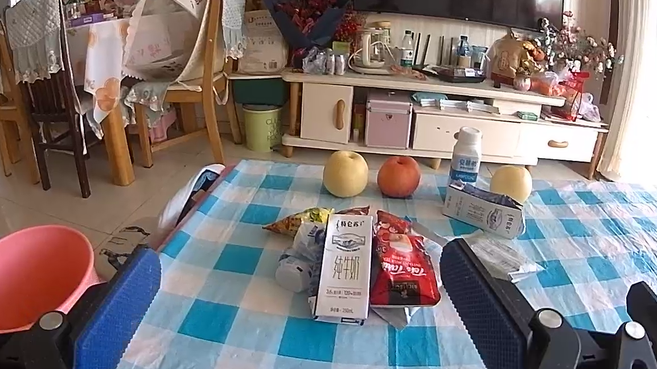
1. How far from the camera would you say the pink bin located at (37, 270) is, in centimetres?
39.3 centimetres
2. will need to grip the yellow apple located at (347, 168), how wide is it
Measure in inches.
3.0 inches
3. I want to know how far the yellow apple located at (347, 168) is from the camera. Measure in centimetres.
57.8 centimetres
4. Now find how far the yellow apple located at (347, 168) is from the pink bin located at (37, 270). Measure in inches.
21.0 inches
